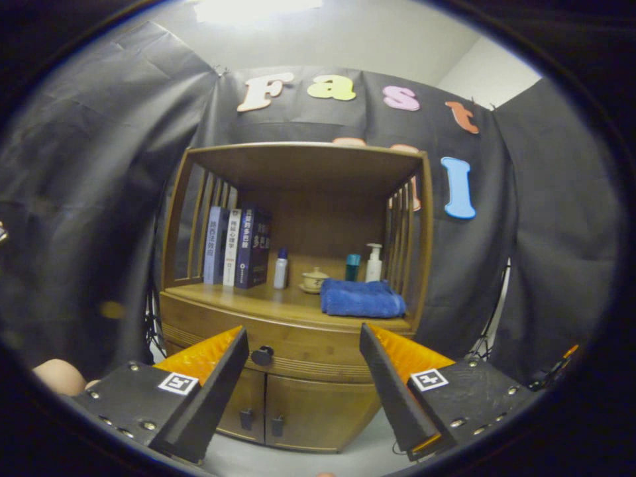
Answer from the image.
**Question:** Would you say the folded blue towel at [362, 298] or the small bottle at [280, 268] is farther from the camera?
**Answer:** The small bottle

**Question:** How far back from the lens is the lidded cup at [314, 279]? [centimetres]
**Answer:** 60.4 centimetres

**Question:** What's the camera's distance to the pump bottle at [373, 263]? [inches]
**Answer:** 24.5 inches

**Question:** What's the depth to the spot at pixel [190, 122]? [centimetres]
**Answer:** 74.7 centimetres

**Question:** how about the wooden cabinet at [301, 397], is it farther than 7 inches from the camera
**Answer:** Yes

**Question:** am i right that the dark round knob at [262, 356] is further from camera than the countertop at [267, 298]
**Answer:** No

